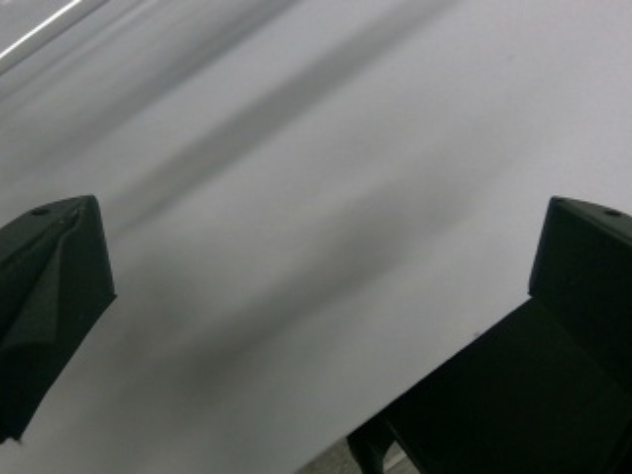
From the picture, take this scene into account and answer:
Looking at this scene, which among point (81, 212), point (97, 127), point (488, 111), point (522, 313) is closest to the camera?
point (81, 212)

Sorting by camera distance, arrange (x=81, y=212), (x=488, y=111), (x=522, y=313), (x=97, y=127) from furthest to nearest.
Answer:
(x=522, y=313)
(x=488, y=111)
(x=97, y=127)
(x=81, y=212)

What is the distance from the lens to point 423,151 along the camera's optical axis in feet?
0.39

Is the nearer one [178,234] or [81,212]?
[81,212]

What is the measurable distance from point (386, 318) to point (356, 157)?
1.88 inches

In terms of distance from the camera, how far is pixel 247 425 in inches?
4.81

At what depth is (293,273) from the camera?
11.5cm

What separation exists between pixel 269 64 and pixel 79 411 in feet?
0.33

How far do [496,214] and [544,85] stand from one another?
0.125 ft

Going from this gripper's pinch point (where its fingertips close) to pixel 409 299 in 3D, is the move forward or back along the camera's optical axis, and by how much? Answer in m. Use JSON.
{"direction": "forward", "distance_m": 0.019}

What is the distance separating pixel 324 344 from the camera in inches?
4.83

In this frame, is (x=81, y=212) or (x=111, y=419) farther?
(x=111, y=419)

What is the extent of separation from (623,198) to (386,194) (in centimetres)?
8.1

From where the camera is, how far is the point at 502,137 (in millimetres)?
122

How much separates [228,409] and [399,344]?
2.10 inches

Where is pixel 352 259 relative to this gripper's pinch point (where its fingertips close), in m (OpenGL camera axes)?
(0.009, -0.011, -0.011)

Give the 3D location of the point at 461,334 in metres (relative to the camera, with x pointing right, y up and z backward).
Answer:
(0.045, -0.030, -0.134)

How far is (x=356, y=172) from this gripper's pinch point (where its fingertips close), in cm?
1.7

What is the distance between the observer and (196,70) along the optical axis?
0.323ft

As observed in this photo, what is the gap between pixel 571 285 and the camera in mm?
83

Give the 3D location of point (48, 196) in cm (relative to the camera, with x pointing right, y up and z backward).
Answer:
(-6.2, 0.9, -9.6)

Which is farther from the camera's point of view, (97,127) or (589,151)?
(589,151)

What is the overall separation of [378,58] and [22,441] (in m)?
0.13

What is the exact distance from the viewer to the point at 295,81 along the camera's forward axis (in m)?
0.10

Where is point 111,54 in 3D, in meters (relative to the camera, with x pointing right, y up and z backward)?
(-0.045, 0.041, -0.093)

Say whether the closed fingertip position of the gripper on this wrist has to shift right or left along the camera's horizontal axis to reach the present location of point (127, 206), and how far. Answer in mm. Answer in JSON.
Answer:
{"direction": "left", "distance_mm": 46}

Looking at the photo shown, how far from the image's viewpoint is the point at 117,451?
11.4 centimetres
